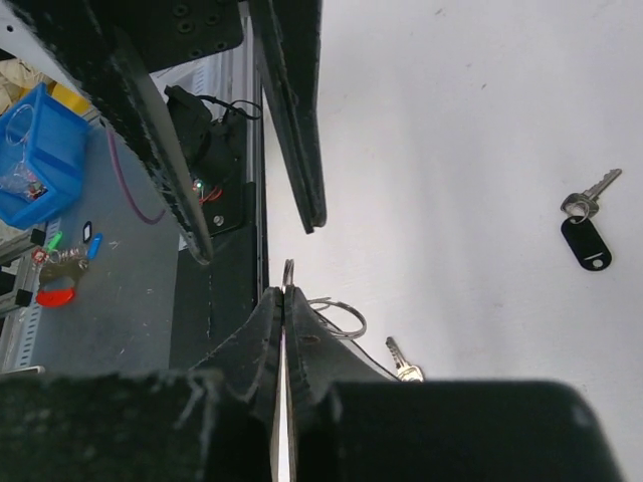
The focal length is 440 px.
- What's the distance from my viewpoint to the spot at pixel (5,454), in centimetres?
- It's 2.8 cm away.
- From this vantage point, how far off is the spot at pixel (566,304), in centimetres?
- Roughly 35.4 cm.
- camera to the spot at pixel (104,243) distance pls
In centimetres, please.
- Estimated at 69.9 cm.
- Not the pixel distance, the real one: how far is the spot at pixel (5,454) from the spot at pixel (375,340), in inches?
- Just about 15.9 in.
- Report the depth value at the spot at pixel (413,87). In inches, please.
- About 19.9 in.
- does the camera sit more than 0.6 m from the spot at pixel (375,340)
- no
